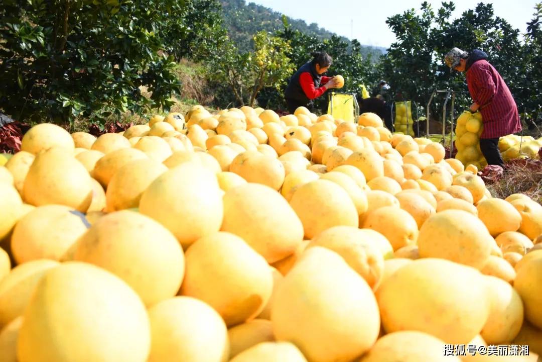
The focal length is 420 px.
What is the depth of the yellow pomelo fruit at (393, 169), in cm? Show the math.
Endpoints: (383, 167), (405, 178)
Physical span ≈ 18.6 cm
Apparent span = √((405 - 383)² + (178 - 167)²) = 25 px
Distance from the camera = focal length × physical span / apparent span = 420 × 18.6 / 25 = 312.5 cm
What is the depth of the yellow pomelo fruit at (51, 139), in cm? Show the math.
Endpoints: (20, 147), (73, 140)
Physical span ≈ 30.3 cm
Apparent span = √((73 - 20)² + (147 - 140)²) = 53 px
Distance from the camera = focal length × physical span / apparent span = 420 × 30.3 / 53 = 240.1 cm
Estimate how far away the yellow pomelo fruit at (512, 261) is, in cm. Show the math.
Endpoints: (503, 253), (516, 266)
Physical span ≈ 9.2 cm
Apparent span = √((516 - 503)² + (266 - 253)²) = 18 px
Distance from the camera = focal length × physical span / apparent span = 420 × 9.2 / 18 = 214.7 cm
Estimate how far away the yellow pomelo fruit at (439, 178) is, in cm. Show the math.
Endpoints: (425, 168), (450, 185)
Physical span ≈ 24.5 cm
Apparent span = √((450 - 425)² + (185 - 168)²) = 30 px
Distance from the camera = focal length × physical span / apparent span = 420 × 24.5 / 30 = 343.0 cm
